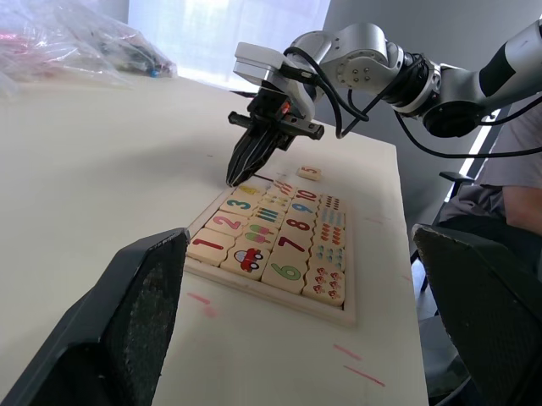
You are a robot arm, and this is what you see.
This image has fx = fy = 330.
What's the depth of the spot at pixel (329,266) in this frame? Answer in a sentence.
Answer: From the lens, the spot at pixel (329,266) is about 256 mm away.
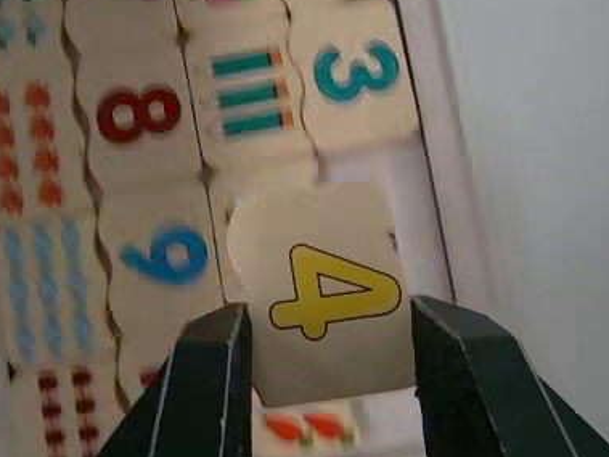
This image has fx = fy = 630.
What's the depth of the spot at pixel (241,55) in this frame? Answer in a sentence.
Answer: From the lens, the spot at pixel (241,55) is about 160 mm away.
